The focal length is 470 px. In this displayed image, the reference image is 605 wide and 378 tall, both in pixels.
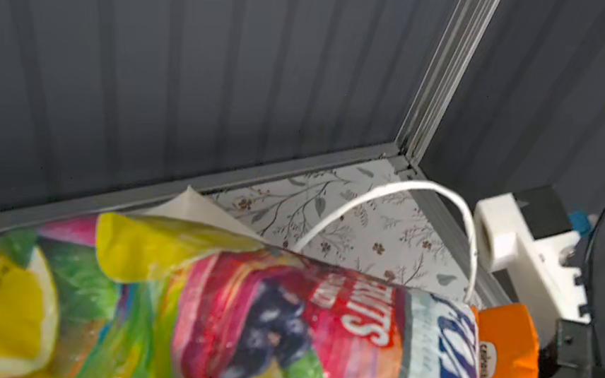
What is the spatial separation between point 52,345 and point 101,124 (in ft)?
1.65

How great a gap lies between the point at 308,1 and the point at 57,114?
26.2cm

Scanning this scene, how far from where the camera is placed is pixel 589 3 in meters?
0.47

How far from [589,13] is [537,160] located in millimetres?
182

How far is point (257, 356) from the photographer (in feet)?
0.26

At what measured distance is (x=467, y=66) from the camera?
66.3cm

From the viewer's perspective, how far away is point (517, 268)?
0.23 meters

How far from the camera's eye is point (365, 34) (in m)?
0.60

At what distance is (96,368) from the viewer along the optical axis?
0.09m

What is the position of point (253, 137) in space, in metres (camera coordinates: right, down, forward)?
(-0.055, -0.062, 0.659)

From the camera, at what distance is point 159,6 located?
48.5 centimetres

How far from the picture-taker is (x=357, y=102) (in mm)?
689

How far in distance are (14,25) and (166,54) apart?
0.378ft

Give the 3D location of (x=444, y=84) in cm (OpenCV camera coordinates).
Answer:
(21.8, -14.9, 69.6)

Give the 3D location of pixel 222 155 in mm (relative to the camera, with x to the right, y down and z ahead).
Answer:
(-93, -39, 664)

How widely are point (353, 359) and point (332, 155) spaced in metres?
0.66

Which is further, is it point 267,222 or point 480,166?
point 480,166

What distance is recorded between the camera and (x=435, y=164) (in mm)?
769
